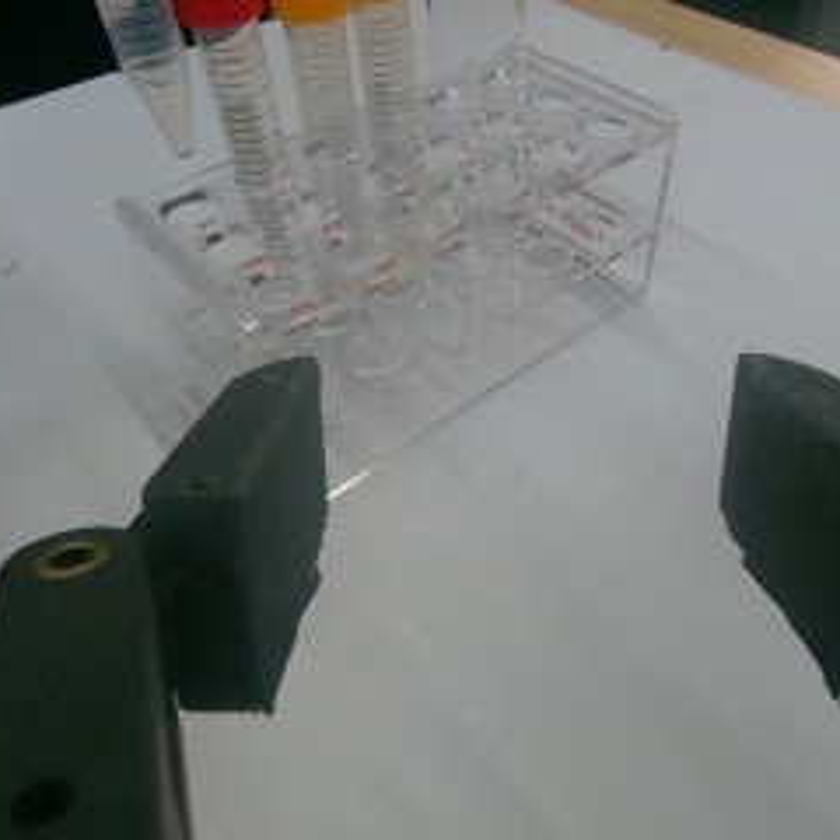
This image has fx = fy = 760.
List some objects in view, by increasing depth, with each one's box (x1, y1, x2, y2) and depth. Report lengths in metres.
- clear plastic centrifuge tube: [175, 0, 312, 312]; 0.194 m
- clear acrylic tube rack: [116, 46, 679, 494]; 0.217 m
- clear plastic centrifuge tube: [270, 0, 357, 161]; 0.224 m
- clear plastic centrifuge tube: [357, 0, 424, 182]; 0.236 m

